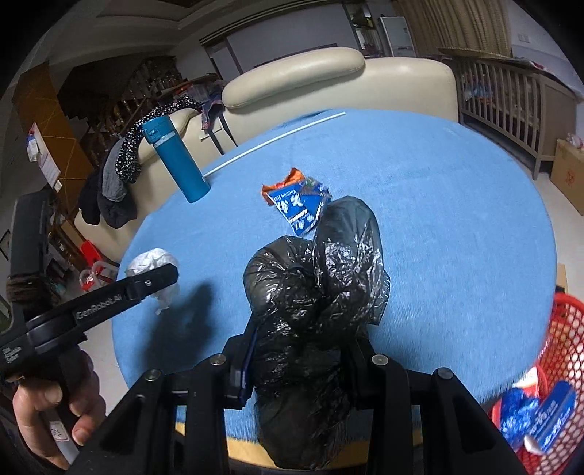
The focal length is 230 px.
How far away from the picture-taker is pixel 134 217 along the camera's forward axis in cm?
105.4

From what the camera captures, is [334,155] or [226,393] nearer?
[226,393]

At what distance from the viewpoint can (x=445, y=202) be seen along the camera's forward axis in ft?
0.737

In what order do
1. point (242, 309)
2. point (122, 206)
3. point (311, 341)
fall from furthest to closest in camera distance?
point (122, 206) > point (242, 309) > point (311, 341)

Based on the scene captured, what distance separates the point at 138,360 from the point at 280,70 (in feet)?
2.735

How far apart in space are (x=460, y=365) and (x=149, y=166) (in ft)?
3.919

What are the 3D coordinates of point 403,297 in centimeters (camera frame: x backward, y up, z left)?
(-17.1, -3.4, -9.0)

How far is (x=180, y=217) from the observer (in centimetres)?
44.4

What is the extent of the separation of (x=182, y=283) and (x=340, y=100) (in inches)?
29.13

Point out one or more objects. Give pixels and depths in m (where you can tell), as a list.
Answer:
- crumpled black plastic bag [321,292]: 0.097 m
- red mesh basket [558,358]

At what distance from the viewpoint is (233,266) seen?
0.887ft

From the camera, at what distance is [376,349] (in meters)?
0.152

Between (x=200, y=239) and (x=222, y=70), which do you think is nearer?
(x=200, y=239)

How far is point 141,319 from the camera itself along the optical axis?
0.854 feet

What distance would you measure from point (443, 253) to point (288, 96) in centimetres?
73.3

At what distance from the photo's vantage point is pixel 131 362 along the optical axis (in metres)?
0.210

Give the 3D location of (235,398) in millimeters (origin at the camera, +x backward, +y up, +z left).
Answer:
(-61, -46, 20)

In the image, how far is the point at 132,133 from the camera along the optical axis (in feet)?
2.265
